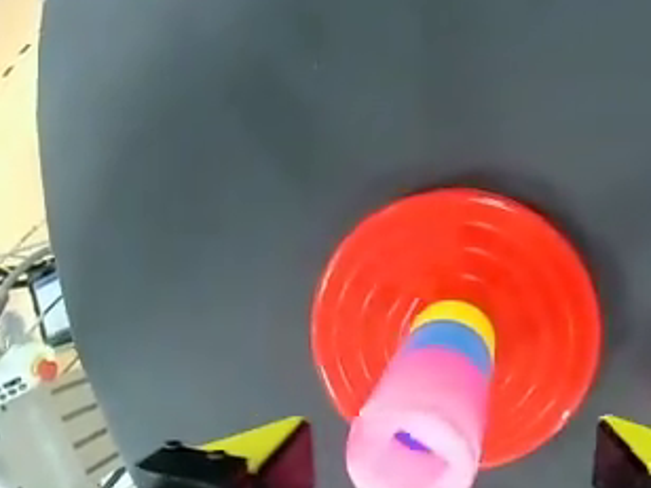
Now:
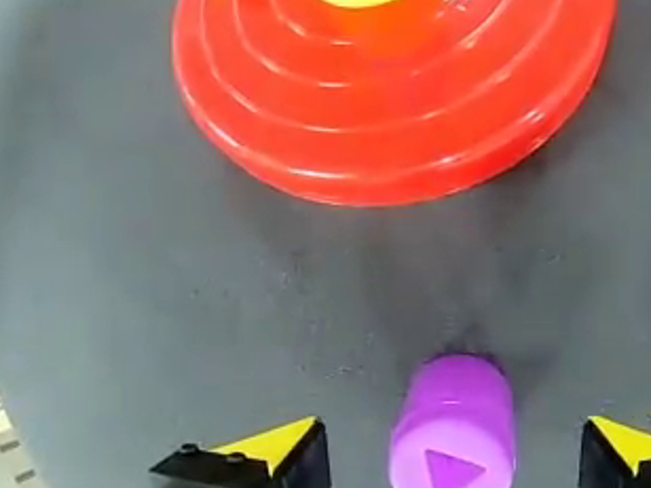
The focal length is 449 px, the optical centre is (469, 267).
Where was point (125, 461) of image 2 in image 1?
hidden
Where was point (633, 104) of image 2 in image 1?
[566, 449]
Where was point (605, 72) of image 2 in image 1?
[560, 431]
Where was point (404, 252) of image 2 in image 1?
hidden
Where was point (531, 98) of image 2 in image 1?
[507, 457]
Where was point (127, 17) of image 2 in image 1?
[266, 233]
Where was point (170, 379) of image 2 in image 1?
hidden
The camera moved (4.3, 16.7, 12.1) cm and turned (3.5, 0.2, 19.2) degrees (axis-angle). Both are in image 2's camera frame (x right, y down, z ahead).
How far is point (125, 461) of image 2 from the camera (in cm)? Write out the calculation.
In image 1: hidden, so can't triangulate
Depth by eye ≈ 15.5 cm
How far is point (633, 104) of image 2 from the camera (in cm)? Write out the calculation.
In image 1: (566, 449)
Lens distortion: too large to triangulate
Depth by eye ≈ 14.5 cm
